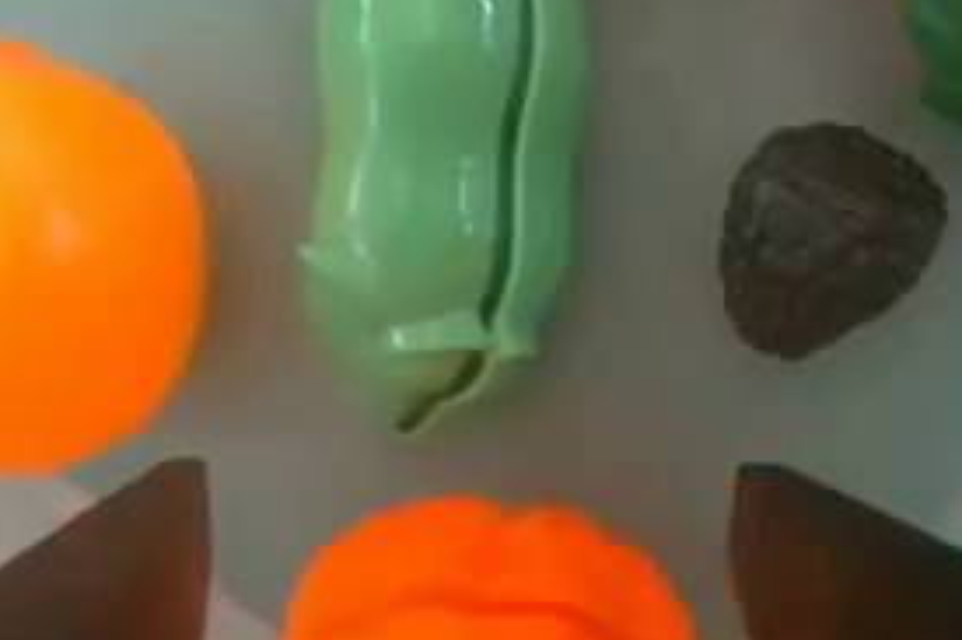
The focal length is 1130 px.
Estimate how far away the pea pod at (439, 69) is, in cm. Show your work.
Actual size ≈ 3.2 cm
Edge pixels: (320, 62), (585, 78)
Size in the image = √((585 − 320)² + (78 − 62)²) = 265 px
Distance from the camera = focal length × actual size / size in the image = 1130 × 3.2 / 265 = 13.6 cm
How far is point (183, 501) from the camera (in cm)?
9.3
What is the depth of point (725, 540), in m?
0.15
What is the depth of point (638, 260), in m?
0.15
